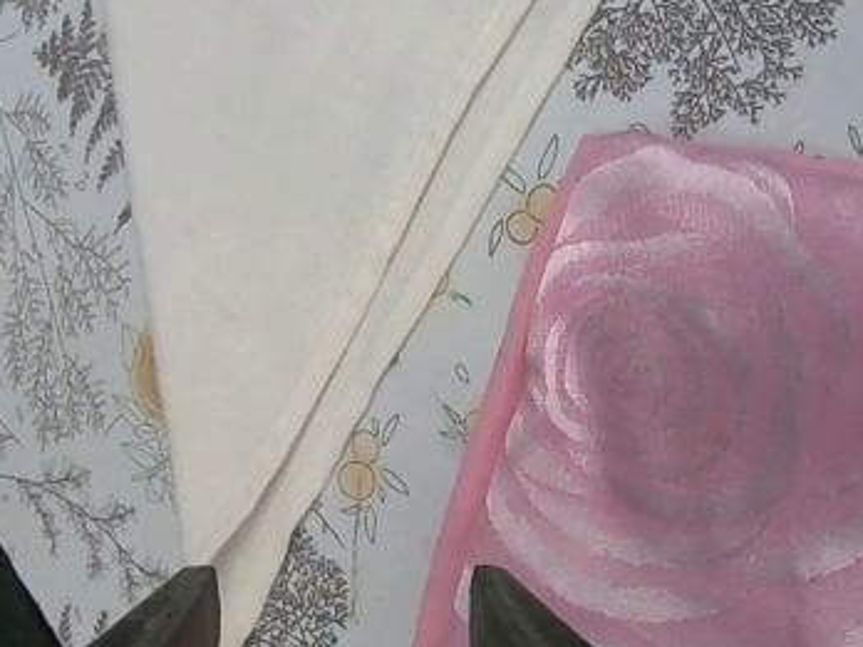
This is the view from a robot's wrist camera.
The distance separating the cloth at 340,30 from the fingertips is nineteen centimetres.
